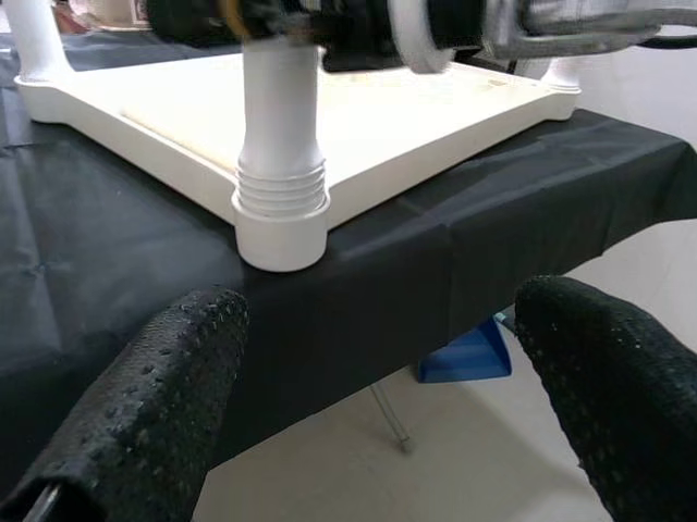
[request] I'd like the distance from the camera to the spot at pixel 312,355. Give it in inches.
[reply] 11.0 in or so.
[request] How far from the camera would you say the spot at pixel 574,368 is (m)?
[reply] Around 0.080 m.
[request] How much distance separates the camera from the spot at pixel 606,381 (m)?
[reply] About 0.072 m from the camera.
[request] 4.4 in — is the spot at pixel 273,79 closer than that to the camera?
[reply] No
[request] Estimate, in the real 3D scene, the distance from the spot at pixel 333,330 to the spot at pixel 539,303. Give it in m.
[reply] Roughly 0.197 m.
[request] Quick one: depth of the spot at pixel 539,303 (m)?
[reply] It's about 0.094 m away.
